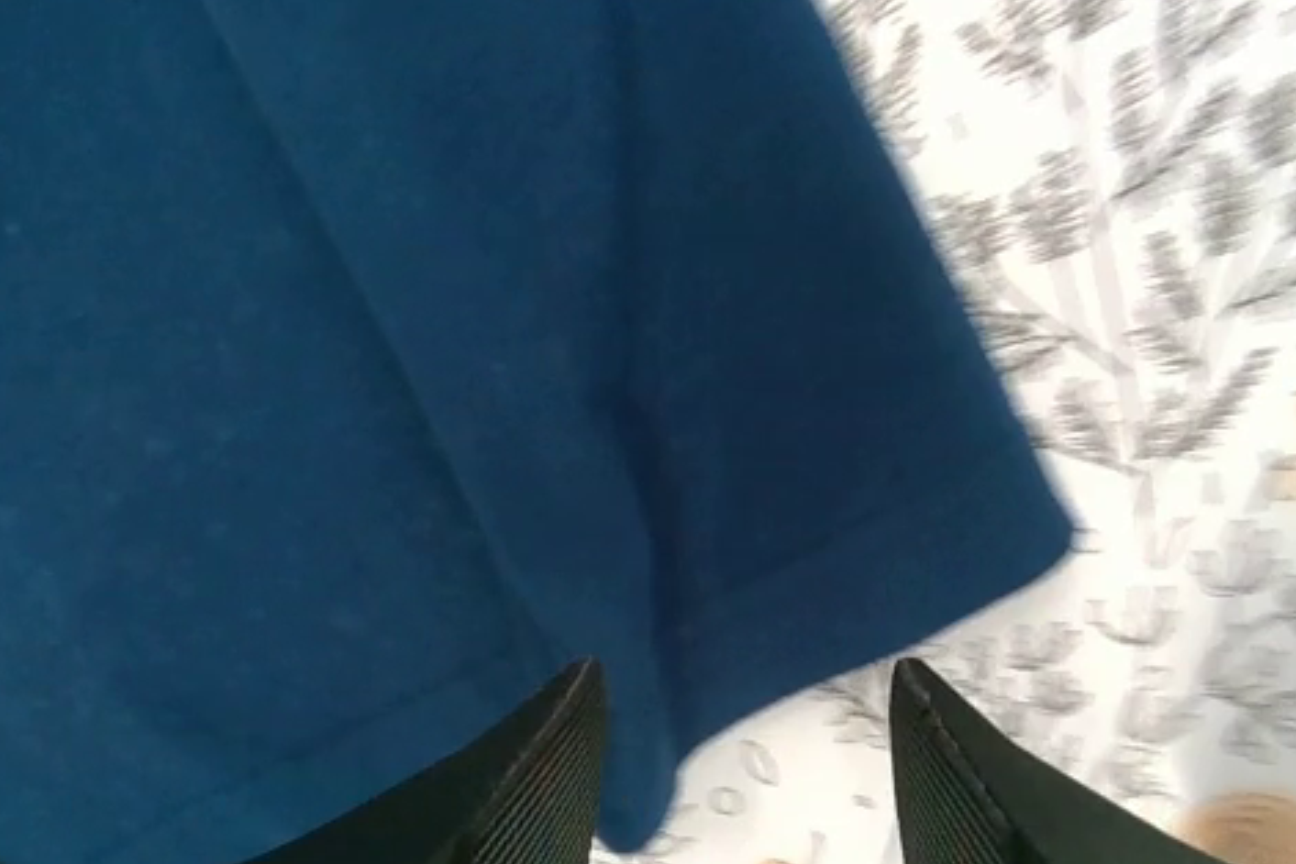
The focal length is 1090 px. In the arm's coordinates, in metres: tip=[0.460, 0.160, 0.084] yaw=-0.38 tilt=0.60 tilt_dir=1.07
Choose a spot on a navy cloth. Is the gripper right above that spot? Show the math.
Navy cloth: pixel (414, 298)
Going straight down, the gripper lands at: (723, 556)
Error right in the image ≈ -0.053 m
Error up in the image ≈ 0.049 m
Image right, in the arm's axes = (cos(yaw), sin(yaw)) = (cos(-0.38), sin(-0.38)) = (0.929, -0.371)
Image up, in the arm's axes = (-sin(yaw), cos(yaw)) = (0.371, 0.929)
Move = error right · image right + error up · image up = -0.053 · (0.929, -0.371) + 0.049 · (0.371, 0.929) = (-0.031, 0.065) m
Goal = tip + move = (0.460, 0.160) + (-0.031, 0.065) = (0.429, 0.225) m
Distance to move = √((-0.031)² + 0.065²) = 0.072 m
Lined up (within 0.02 m)? 0.072 ≥ 0.02, so no
